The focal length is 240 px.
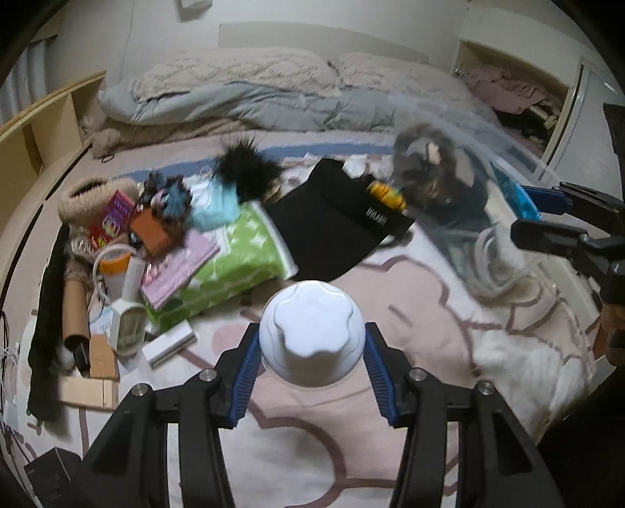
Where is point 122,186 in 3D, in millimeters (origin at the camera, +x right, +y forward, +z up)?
(-280, 261, 122)

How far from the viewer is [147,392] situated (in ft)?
0.20

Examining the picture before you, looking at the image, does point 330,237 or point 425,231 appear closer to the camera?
point 330,237

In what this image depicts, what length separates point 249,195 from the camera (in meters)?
0.33

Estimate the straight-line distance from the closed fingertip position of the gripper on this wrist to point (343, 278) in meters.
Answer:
0.19

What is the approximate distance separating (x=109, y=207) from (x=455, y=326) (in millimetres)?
505

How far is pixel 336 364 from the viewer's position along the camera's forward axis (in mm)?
96

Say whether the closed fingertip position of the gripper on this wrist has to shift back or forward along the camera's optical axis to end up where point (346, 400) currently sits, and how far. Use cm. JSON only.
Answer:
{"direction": "forward", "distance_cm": 8.2}

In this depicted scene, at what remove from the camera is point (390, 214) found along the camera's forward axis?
12.23 inches

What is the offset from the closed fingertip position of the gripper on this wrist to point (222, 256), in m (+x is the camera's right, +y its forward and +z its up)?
(-0.089, 0.103, 0.047)

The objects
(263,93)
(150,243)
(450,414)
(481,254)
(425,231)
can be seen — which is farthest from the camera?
(263,93)

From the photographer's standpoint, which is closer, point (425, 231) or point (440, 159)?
point (440, 159)

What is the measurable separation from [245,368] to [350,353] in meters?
0.04

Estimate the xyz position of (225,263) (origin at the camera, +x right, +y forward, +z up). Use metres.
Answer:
(-0.085, 0.231, 0.004)

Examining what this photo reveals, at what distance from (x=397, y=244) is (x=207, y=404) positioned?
353 millimetres

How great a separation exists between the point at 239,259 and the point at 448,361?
0.27 m

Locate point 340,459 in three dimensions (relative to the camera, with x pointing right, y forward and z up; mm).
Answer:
(28, 172, -179)

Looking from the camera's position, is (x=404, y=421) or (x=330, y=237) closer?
(x=404, y=421)

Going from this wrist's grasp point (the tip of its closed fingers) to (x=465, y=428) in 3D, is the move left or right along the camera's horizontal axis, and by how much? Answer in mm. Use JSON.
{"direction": "right", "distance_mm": 53}

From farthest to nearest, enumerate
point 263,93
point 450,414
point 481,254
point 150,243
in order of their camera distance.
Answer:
point 263,93 > point 481,254 > point 150,243 > point 450,414

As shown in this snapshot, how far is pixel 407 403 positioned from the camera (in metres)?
0.07

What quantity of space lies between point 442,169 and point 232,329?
0.37 m

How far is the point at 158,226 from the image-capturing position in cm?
23.2

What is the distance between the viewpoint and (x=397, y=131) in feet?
1.21

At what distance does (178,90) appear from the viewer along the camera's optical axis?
18.94 inches

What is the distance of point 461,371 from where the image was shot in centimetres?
23.3

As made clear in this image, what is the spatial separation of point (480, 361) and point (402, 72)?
103.7 cm
